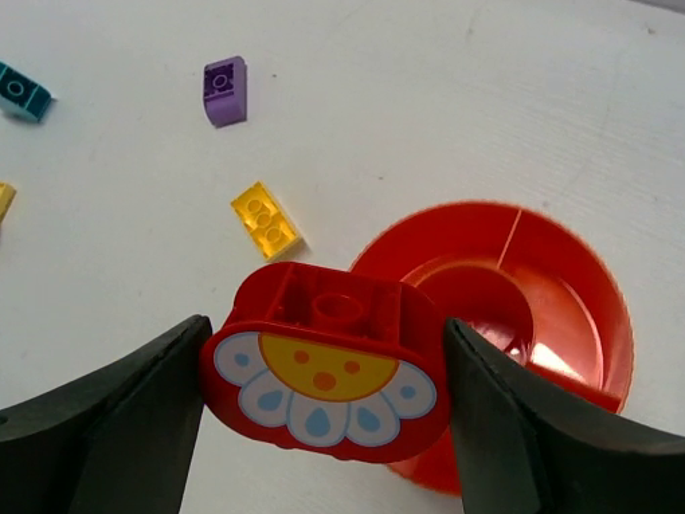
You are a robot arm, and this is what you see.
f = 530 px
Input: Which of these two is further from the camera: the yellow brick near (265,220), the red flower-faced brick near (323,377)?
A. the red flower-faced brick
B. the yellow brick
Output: B
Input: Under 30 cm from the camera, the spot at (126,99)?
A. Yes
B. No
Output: B
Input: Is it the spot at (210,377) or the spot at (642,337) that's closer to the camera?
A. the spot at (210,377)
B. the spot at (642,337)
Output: A
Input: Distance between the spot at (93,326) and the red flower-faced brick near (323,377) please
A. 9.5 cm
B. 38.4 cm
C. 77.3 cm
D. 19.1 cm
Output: B
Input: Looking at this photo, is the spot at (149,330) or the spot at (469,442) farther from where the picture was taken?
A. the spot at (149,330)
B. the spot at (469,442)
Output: A
